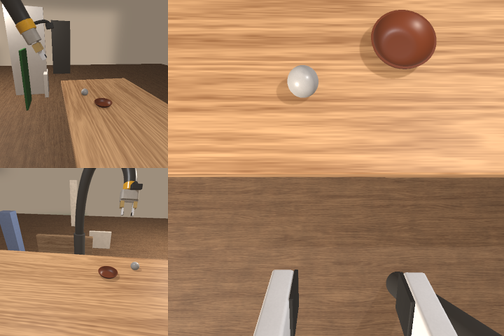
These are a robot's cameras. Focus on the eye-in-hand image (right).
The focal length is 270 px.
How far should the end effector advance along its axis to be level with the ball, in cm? 24.2 cm.
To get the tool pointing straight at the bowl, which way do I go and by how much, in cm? 9.6 cm right, 15.1 cm up.
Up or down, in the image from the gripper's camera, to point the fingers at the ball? Up.
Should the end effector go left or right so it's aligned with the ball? Left.
